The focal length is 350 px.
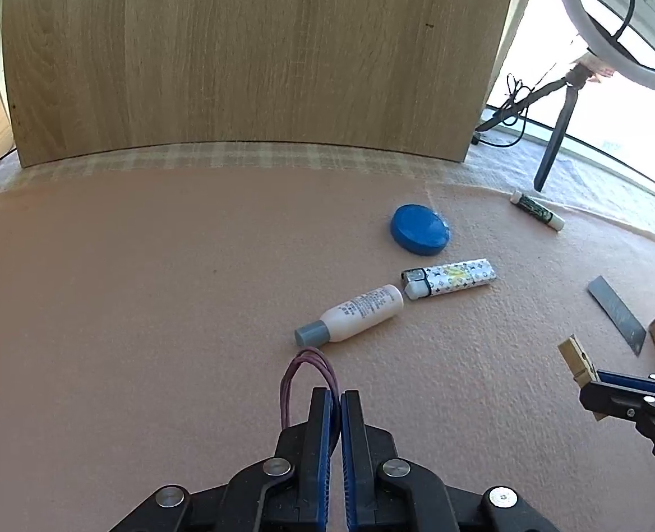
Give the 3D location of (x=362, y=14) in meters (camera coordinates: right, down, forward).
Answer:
(0.031, -0.243, 0.266)

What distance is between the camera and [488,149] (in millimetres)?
430

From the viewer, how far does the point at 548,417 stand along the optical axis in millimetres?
194

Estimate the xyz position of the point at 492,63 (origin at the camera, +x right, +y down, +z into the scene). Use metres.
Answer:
(0.175, -0.229, 0.300)

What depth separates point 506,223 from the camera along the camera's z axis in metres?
0.322

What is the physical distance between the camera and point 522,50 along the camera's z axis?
0.388 metres

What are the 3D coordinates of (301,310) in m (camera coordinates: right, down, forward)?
(-0.017, 0.029, 0.223)

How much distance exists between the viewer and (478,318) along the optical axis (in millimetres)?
240

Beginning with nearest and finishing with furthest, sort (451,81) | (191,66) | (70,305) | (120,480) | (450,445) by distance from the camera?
(120,480) < (450,445) < (70,305) < (191,66) < (451,81)

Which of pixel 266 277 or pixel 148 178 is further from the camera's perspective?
pixel 148 178

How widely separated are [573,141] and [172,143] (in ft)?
2.249

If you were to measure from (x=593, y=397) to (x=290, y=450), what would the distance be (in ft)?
0.611

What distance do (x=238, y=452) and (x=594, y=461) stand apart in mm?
258

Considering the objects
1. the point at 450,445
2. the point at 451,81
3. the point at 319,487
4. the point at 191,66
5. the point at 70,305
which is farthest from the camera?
the point at 451,81

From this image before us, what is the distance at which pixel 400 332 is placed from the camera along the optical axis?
0.223 m

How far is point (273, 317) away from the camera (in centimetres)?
21.8

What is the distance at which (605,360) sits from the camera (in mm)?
232

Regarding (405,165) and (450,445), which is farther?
(405,165)

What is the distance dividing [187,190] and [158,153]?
0.082m

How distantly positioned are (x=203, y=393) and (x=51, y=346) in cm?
12.1

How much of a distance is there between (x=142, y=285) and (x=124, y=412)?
91mm

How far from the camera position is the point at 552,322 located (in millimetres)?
249

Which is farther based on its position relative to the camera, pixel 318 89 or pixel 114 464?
pixel 318 89
